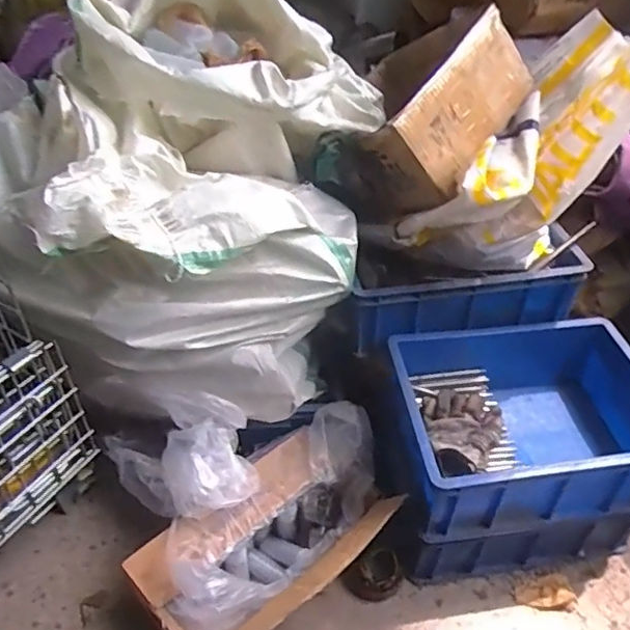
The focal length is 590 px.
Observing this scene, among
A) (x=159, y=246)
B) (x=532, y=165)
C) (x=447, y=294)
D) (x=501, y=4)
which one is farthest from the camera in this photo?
(x=501, y=4)

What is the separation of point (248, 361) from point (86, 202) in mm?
331

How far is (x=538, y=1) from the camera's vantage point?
1.201 metres

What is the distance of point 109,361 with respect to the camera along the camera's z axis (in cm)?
91.6

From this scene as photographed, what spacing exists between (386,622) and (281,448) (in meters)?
0.314

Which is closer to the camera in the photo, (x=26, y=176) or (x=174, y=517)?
(x=26, y=176)

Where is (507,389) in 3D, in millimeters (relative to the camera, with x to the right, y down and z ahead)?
(344, 134, 1050)

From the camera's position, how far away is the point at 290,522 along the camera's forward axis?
0.938 m

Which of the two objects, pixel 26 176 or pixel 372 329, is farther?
pixel 372 329

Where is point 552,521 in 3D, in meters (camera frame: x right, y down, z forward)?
(0.354, 0.308, 0.867)

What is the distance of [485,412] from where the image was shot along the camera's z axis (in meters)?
0.962

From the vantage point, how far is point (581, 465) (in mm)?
787

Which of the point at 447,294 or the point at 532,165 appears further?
the point at 447,294

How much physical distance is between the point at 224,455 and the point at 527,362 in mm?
543

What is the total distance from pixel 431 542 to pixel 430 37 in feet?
2.707

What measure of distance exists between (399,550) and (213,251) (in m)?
0.543

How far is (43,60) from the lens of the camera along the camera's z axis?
5.111ft

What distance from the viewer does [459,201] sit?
0.793 meters

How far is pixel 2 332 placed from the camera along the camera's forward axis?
843 mm

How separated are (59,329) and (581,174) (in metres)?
0.772

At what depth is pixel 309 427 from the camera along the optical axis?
1.014m

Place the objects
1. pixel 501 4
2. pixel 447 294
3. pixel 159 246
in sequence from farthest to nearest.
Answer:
pixel 501 4
pixel 447 294
pixel 159 246

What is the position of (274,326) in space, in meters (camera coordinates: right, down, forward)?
(-0.062, 0.018, 0.914)
